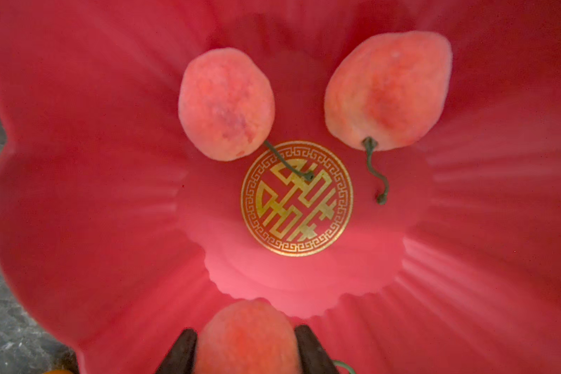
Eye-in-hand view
The remaining forward travel before the fingers are even with the gold emblem is 55mm.
For the TCP to aim directly at the gold emblem, the required in-plane correction is 26mm to the right and 34mm up.
